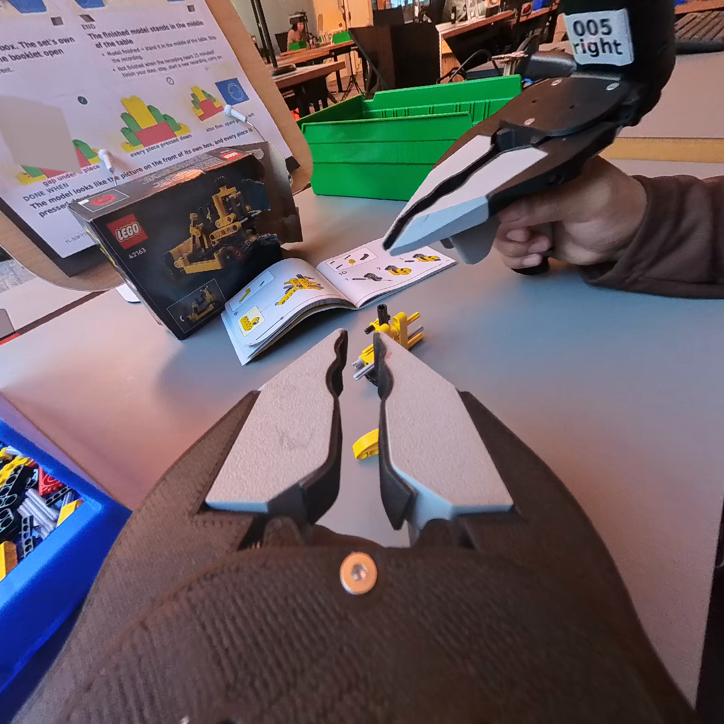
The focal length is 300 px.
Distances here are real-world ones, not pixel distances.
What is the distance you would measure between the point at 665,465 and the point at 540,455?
0.059 m

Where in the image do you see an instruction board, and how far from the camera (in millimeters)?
(129,90), 291 millimeters

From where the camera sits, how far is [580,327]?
23.3 centimetres

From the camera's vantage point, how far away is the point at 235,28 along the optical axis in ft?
1.163

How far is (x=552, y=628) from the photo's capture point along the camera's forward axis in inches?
1.73

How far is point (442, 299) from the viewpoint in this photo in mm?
281

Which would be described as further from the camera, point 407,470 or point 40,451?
point 40,451

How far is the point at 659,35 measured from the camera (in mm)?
160

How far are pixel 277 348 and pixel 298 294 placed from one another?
52 millimetres

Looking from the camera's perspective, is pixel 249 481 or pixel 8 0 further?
pixel 8 0

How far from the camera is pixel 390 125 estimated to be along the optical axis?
0.380 meters

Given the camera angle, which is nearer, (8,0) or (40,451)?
(40,451)

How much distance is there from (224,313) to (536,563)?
0.327 metres

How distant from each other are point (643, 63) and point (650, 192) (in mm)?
79

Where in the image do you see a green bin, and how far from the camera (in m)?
(391, 152), 0.406 m

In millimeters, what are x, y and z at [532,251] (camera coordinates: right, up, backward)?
(139, 90, -248)

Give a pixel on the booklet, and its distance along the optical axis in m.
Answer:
[313, 290], 0.274 m

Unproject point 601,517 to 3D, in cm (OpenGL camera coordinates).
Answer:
(11.7, -7.6, -14.9)

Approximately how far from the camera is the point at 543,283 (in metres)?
0.275

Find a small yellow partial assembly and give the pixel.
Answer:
[393,333]

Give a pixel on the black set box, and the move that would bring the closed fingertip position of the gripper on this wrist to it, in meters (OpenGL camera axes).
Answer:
(184, 243), offset (-0.152, 0.087, -0.108)

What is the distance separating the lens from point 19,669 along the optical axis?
0.462 ft
